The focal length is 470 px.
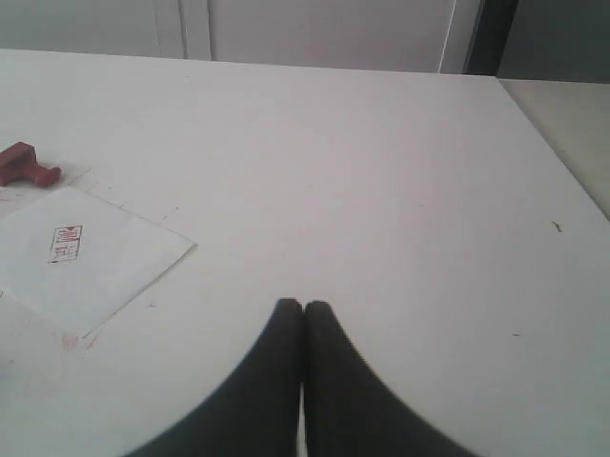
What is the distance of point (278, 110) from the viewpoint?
22.56 inches

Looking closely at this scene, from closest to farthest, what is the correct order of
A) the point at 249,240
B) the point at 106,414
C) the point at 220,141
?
the point at 106,414 → the point at 249,240 → the point at 220,141

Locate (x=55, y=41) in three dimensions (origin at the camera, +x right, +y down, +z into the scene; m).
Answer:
(-0.406, -0.272, 0.777)

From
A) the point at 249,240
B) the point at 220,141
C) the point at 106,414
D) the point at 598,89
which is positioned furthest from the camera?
the point at 598,89

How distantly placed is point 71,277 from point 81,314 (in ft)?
0.133

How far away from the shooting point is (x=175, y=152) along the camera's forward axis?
1.607ft

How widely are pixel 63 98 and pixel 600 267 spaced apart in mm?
599

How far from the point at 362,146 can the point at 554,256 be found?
0.709 ft

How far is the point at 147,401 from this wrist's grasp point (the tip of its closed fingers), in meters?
0.190

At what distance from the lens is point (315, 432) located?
0.062 meters

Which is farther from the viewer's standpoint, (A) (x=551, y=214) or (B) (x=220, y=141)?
(B) (x=220, y=141)

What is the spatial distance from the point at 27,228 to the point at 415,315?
0.316 metres

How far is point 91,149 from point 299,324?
1.500 feet

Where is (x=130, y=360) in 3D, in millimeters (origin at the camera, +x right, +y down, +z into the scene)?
(-107, 94, 290)

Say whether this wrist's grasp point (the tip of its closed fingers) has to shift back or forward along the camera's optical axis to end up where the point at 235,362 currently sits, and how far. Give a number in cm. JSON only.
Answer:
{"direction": "forward", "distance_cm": 16.9}

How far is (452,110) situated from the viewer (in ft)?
1.896

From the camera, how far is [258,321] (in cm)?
31.5

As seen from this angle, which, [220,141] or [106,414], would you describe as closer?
[106,414]

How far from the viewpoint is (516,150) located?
0.503 meters

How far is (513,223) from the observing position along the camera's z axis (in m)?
0.405

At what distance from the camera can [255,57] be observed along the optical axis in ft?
2.581

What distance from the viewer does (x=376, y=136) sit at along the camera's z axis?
524 millimetres

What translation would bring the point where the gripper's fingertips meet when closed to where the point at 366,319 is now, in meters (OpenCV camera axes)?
(0.043, 0.044, 0.198)

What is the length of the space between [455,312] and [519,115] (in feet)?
1.134

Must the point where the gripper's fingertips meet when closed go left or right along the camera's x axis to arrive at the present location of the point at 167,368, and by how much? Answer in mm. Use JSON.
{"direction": "left", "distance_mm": 82}

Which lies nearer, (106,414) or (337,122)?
(106,414)

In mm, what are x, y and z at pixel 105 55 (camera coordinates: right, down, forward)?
(-299, -229, 715)
